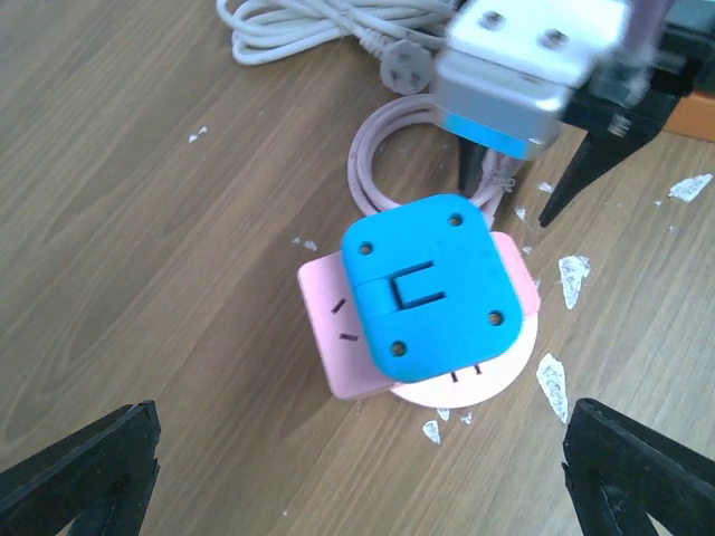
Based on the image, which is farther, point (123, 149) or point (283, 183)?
point (123, 149)

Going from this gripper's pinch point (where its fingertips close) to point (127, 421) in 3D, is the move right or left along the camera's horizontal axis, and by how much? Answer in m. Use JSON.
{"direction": "left", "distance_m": 0.045}

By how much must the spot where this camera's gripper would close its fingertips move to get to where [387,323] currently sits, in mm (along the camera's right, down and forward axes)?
(10, -16, 62)

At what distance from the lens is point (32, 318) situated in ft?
0.94

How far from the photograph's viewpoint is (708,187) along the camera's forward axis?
0.892 feet

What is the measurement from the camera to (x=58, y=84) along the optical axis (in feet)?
1.13

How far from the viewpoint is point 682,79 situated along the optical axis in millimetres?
163

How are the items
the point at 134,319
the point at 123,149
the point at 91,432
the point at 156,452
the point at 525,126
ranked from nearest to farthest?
the point at 91,432
the point at 525,126
the point at 156,452
the point at 134,319
the point at 123,149

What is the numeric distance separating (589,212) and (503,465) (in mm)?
162

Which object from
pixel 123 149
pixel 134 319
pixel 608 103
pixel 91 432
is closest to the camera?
pixel 91 432

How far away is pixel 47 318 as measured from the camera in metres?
0.29

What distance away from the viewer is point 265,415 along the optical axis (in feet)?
0.84

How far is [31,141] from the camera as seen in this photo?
0.33 m

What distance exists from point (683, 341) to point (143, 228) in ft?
1.13

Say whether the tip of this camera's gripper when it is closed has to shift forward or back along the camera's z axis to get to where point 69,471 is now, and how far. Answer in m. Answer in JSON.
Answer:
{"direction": "back", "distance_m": 0.028}

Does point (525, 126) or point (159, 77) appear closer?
point (525, 126)

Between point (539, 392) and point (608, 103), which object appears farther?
point (539, 392)

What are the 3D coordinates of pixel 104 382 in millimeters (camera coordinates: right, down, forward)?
(-157, 69, 271)

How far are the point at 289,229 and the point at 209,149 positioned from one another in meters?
0.09

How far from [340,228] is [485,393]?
0.442ft

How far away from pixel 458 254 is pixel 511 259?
1.86 inches

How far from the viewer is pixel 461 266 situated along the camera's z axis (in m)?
0.16

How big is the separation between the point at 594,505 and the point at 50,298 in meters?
0.33

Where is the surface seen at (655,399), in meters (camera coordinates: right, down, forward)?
(0.166, 0.070, 0.240)

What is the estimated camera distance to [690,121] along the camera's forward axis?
271 mm

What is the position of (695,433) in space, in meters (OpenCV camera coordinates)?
(0.183, 0.087, 0.234)

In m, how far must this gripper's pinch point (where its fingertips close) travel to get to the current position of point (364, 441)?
0.17
